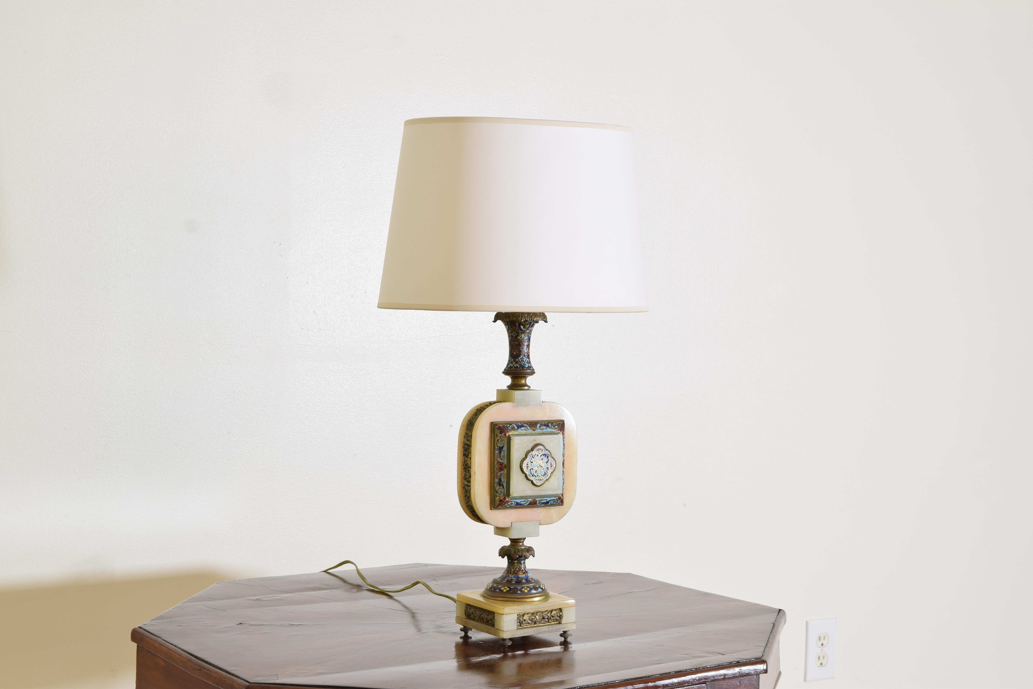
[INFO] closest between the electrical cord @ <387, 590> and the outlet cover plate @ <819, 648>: The electrical cord
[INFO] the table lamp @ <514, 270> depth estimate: 2.06m
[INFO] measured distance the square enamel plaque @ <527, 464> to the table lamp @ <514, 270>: 0.27m
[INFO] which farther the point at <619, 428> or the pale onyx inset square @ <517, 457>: The point at <619, 428>
